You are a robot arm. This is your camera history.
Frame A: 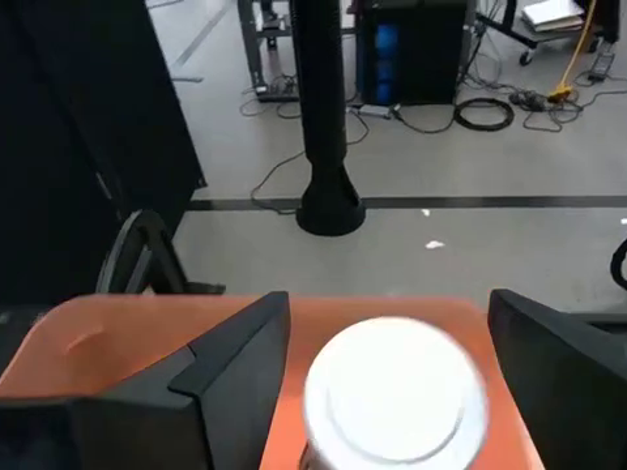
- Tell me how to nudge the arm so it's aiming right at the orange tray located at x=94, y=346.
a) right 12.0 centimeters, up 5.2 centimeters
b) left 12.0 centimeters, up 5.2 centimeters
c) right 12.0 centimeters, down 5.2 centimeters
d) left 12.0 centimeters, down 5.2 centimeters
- d
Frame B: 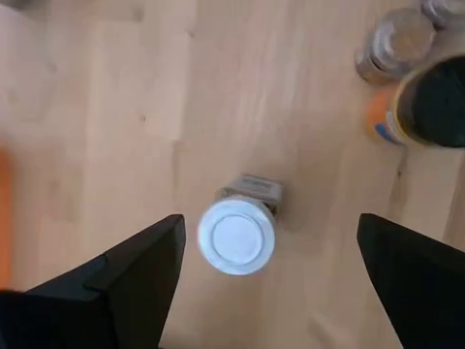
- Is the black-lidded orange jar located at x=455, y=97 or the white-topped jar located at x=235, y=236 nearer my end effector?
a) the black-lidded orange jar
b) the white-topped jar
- b
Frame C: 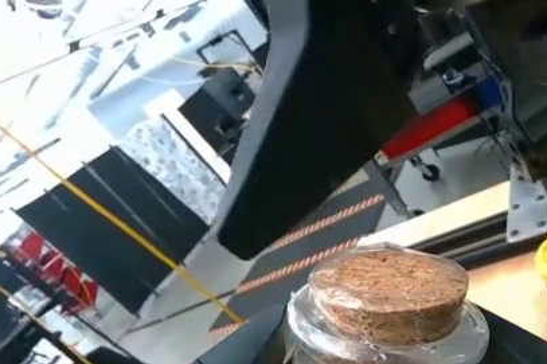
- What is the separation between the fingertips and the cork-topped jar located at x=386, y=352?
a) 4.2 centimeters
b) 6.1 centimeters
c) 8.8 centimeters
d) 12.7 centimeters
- a
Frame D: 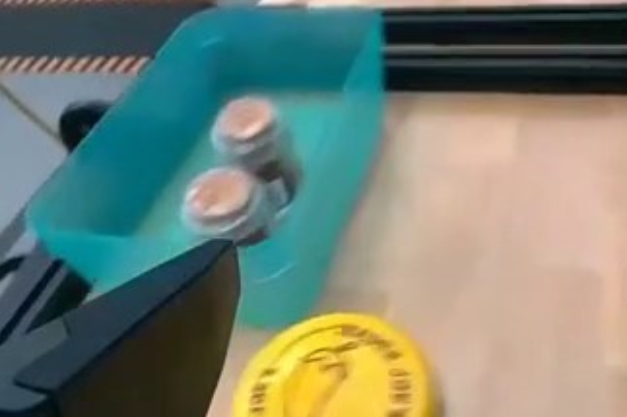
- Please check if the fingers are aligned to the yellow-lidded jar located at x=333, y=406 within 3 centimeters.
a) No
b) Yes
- a
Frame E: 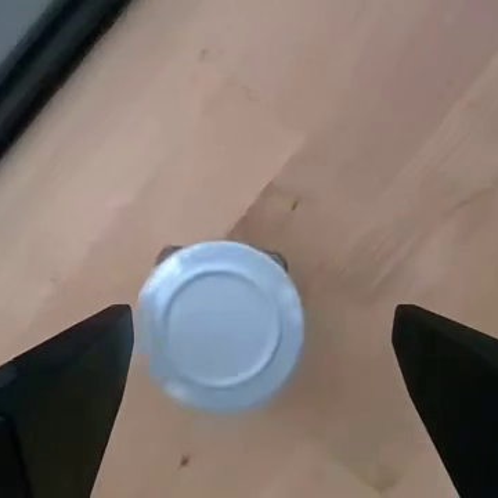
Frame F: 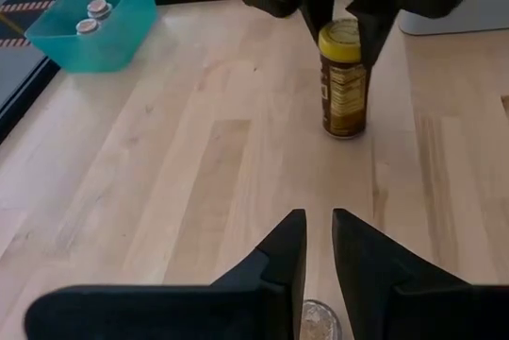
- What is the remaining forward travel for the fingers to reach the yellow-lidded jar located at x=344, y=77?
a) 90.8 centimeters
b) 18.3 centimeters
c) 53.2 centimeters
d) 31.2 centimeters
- b
